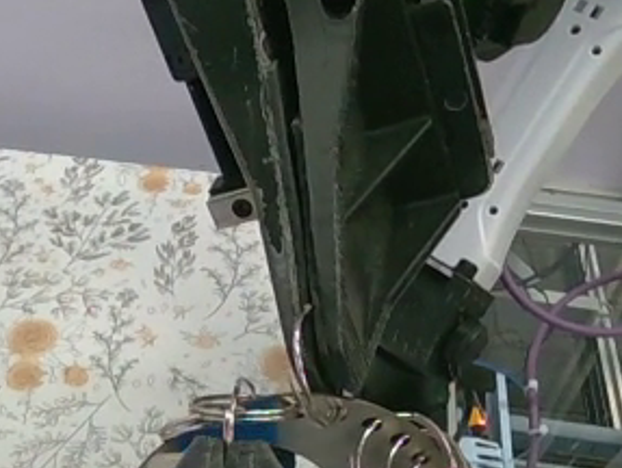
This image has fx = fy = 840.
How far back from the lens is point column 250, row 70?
About 0.185 metres
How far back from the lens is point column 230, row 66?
About 0.187 metres
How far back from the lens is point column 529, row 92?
About 0.539 metres
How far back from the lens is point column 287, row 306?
About 0.164 metres
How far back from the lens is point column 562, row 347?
About 0.712 metres
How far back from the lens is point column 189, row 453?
About 0.127 metres
